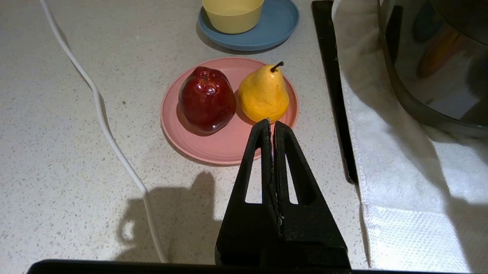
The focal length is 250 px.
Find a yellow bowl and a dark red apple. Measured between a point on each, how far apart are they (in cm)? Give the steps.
Yellow bowl: at (234, 14), depth ≈ 43.7 cm
Dark red apple: at (207, 99), depth ≈ 28.3 cm
Gap across the image ≈ 17.9 cm
Depth gap = 43.7 − 28.3 = 15.4 cm
Straight-line distance = √(gap across the image² + depth gap²) = √(17.9² + 15.4²) = 23.6 cm
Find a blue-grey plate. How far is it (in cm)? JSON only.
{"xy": [273, 29], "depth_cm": 47.2}
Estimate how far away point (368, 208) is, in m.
0.288
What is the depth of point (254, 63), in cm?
40.3
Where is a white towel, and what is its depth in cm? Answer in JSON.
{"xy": [422, 166], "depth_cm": 31.4}
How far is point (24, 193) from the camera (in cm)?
29.4
